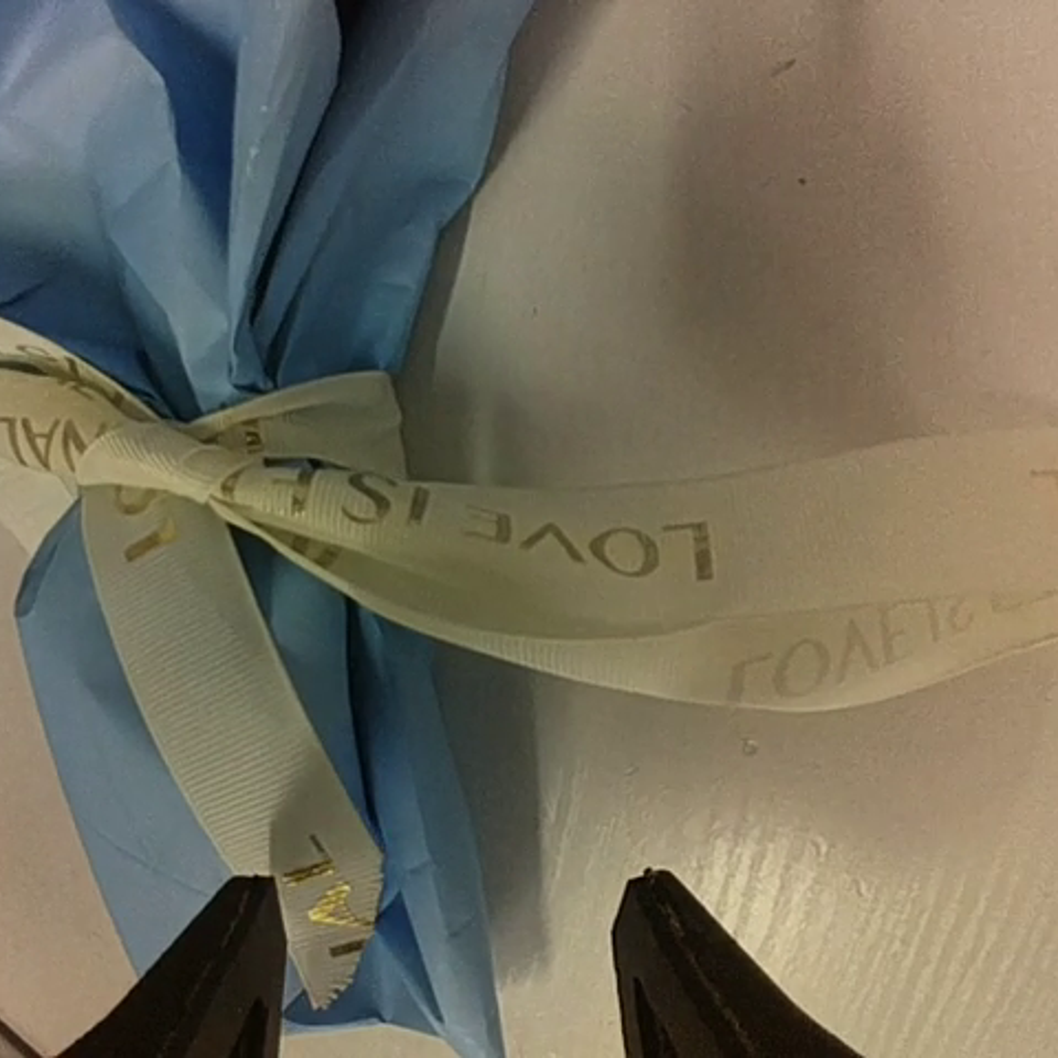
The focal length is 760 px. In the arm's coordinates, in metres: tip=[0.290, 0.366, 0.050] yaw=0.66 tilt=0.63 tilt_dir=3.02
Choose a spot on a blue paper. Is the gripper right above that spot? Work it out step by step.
Blue paper: at (206, 192)
Spot straight below the gripper: (581, 784)
Error right in the picture: about -0.039 m
Error up in the picture: about 0.102 m
Picture right, in the arm's axes = (cos(yaw), sin(yaw)) = (cos(0.66), sin(0.66)) = (0.790, 0.613)
Picture up, in the arm's axes = (-sin(yaw), cos(yaw)) = (-0.613, 0.790)
Move = error right * picture right + error up * picture up = -0.039 * (0.790, 0.613) + 0.102 * (-0.613, 0.790) = (-0.093, 0.057) m
Goal = tip + move = (0.290, 0.366) + (-0.093, 0.057) = (0.197, 0.423) m
Distance to move = sqrt((-0.093)^2 + 0.057^2) = 0.109 m
Lined up (within 0.02 m)? 0.109 >= 0.02, so no
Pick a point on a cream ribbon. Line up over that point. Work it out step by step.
Cream ribbon: at (867, 574)
Spot straight below the gripper: (581, 784)
Error right in the picture: about 0.051 m
Error up in the picture: about 0.043 m
Picture right, in the arm's axes = (cos(yaw), sin(yaw)) = (cos(0.66), sin(0.66)) = (0.790, 0.613)
Picture up, in the arm's axes = (-sin(yaw), cos(yaw)) = (-0.613, 0.790)
Move = error right * picture right + error up * picture up = 0.051 * (0.790, 0.613) + 0.043 * (-0.613, 0.790) = (0.014, 0.065) m
Goal = tip + move = (0.290, 0.366) + (0.014, 0.065) = (0.304, 0.431) m
Distance to move = sqrt(0.014^2 + 0.065^2) = 0.066 m
Lined up to begin with (within 0.02 m)? 0.066 >= 0.02, so no
